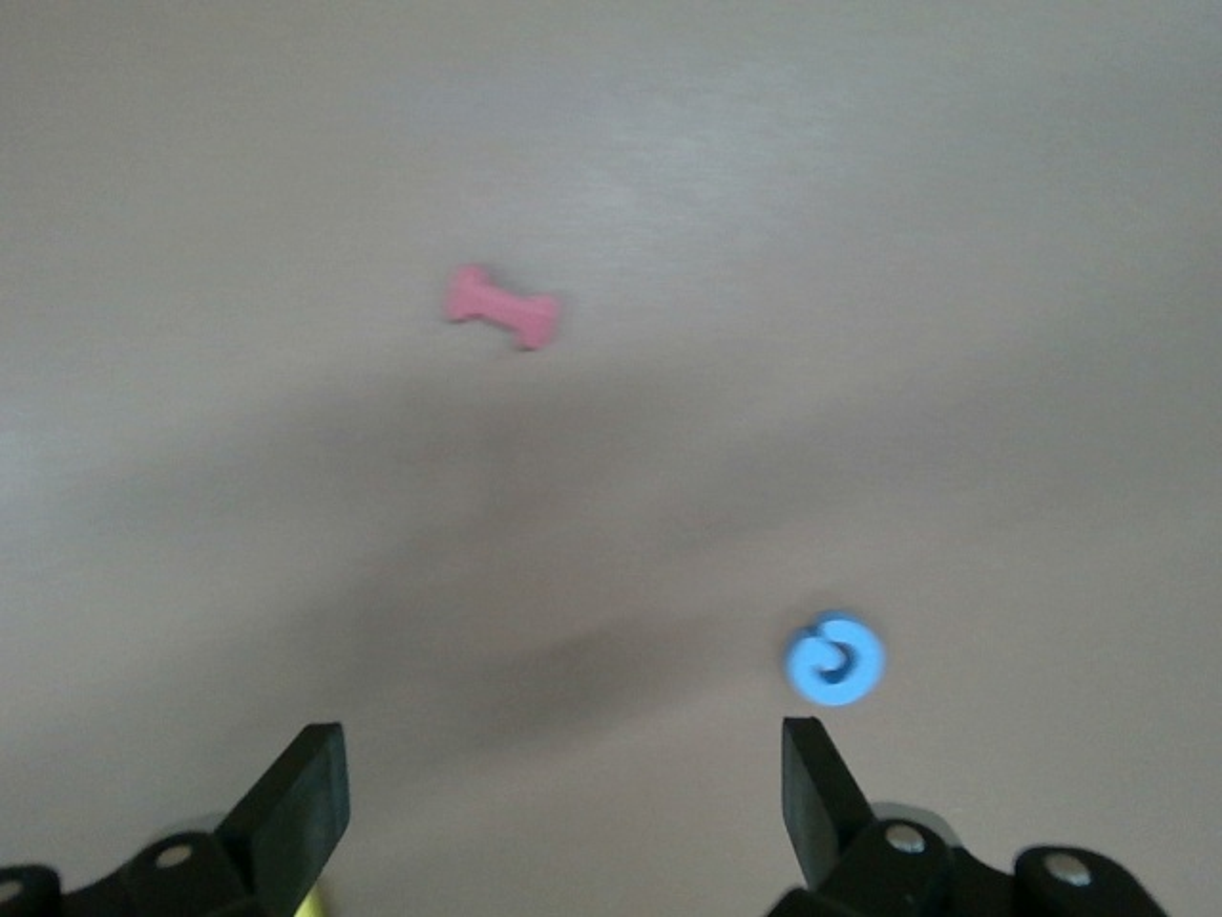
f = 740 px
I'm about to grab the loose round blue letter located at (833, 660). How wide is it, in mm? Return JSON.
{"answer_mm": 34}
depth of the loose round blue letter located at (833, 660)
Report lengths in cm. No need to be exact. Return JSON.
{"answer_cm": 26}
